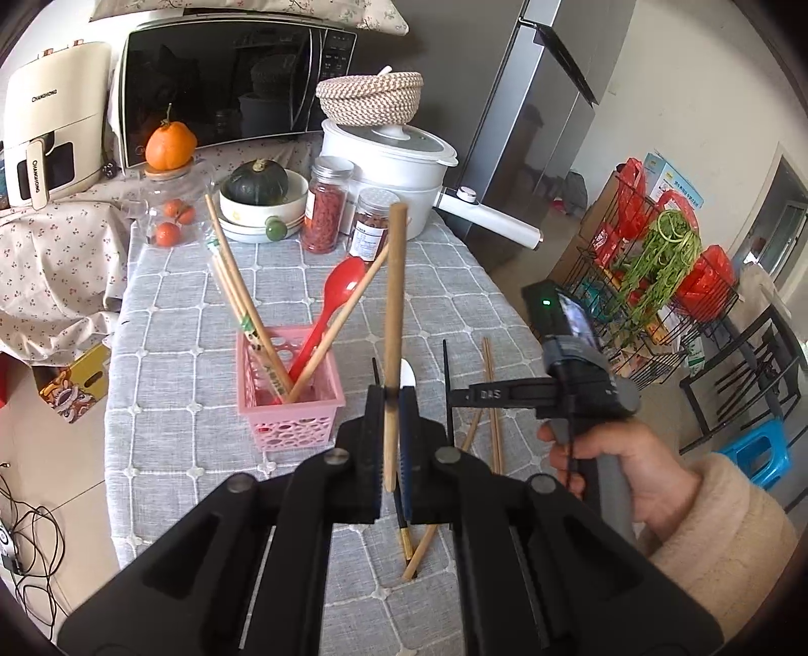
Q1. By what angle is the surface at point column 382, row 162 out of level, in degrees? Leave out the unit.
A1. 88

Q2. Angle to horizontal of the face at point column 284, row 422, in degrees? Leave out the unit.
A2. 87

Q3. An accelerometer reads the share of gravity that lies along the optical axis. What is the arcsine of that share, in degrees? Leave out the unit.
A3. 45

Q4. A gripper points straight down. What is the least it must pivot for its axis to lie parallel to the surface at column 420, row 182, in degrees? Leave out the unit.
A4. 2

